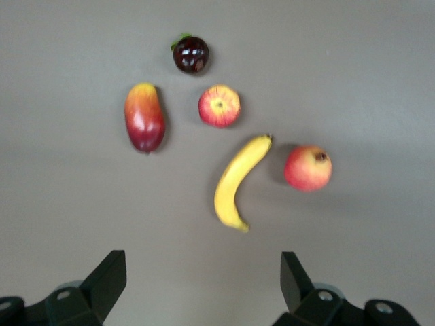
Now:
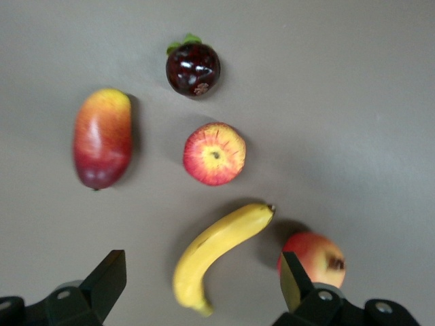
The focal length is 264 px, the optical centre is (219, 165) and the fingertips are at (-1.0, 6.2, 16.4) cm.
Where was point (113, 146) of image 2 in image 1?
[152, 119]
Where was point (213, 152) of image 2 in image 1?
[218, 104]
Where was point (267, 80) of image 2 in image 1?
[242, 49]
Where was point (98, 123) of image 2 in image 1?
[139, 106]
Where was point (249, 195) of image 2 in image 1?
[252, 131]
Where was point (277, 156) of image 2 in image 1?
[263, 99]
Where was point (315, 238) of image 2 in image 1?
[304, 148]
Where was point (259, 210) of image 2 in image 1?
[261, 139]
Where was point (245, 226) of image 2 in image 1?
[254, 153]
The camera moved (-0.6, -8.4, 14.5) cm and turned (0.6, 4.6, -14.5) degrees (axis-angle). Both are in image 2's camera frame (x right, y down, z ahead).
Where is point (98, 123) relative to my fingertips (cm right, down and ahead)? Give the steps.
Same point in image 1: (139, 106)
Lens distortion: small
Without the rotation = (139, 106) rotated by (-0.6, -4.6, 14.5) degrees = (133, 86)
Disparity in y = 86 - 123 = -37 px
Pixels from centre = 86 - 165 = -79 px
Depth = (focal length * move down - pixels from centre * move ahead) / disparity = (264 * (-8.4) - (-79) * 14.5) / (-37) = (-2217.6 - (-1145.5)) / (-37) = -1072.1 / (-37) = 29.0 cm
Right of the camera: about -13.4 cm
Down from the camera: about -4.7 cm
Offset = (right, down, depth) - fingertips = (-13.4, -4.7, 29.0) - (-1.0, 6.2, 16.4) = (-12.4, -10.9, 12.6) cm
Would closing now pinch that exact spot? no
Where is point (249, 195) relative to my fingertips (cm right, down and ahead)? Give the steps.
Same point in image 1: (252, 131)
Lens distortion: small
Without the rotation = (252, 131) rotated by (-0.6, -4.6, 14.5) degrees = (238, 141)
Disparity in y = 141 - 195 = -54 px
Pixels from centre = 141 - 165 = -24 px
Depth = (focal length * move down - pixels from centre * move ahead) / disparity = (264 * (-8.4) - (-24) * 14.5) / (-54) = (-2217.6 - (-348)) / (-54) = -1869.6 / (-54) = 34.6 cm
Right of the camera = (x - centre x) * depth / focal length = (249 - 219) * 34.6 / 264 = 3.9 cm
Down from the camera = (y - centre y) * depth / focal length = (195 - 165) * 34.6 / 264 = 3.9 cm
Offset = (right, down, depth) - fingertips = (3.9, 3.9, 34.6) - (-1.0, 6.2, 16.4) = (4.9, -2.3, 18.2) cm
Would closing now pinch that exact spot? no
